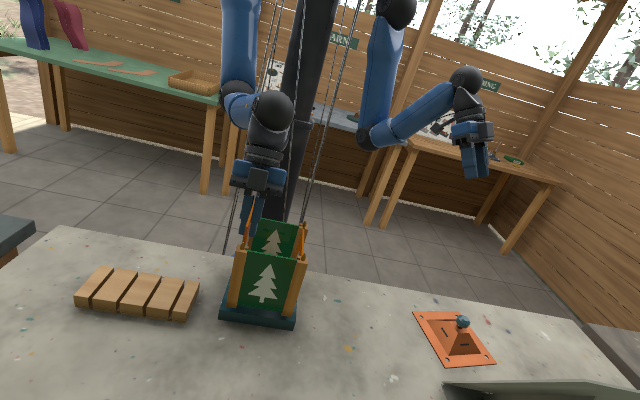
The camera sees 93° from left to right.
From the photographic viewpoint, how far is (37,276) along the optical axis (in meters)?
0.570

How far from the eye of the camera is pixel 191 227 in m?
2.141

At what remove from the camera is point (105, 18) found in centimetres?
259.7

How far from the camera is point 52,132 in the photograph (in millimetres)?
2789

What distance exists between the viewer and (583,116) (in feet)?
8.981

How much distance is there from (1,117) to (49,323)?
104.04 inches

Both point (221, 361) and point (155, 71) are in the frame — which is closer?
point (221, 361)

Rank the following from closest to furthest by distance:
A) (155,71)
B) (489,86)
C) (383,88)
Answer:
(383,88) < (155,71) < (489,86)

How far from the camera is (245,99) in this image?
62.5cm

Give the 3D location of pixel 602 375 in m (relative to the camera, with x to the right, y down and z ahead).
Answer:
(0.684, 0.425, 0.736)

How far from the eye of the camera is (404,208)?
11.119 feet

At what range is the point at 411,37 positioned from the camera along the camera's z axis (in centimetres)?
273.4

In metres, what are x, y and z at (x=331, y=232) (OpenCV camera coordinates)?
(0.097, 0.274, 2.565)

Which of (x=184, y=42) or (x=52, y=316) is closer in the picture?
(x=52, y=316)

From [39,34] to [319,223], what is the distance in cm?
240.3

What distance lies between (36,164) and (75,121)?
0.899m

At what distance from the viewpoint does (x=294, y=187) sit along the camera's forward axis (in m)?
1.302

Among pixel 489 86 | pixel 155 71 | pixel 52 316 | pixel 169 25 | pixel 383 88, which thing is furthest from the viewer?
pixel 489 86

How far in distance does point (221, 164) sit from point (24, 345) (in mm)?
2720

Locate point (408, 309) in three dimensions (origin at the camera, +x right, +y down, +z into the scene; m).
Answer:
(0.221, 0.273, 0.757)

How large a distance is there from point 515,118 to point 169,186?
338.4cm

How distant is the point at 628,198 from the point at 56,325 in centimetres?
324.1

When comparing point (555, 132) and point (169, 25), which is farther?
point (555, 132)
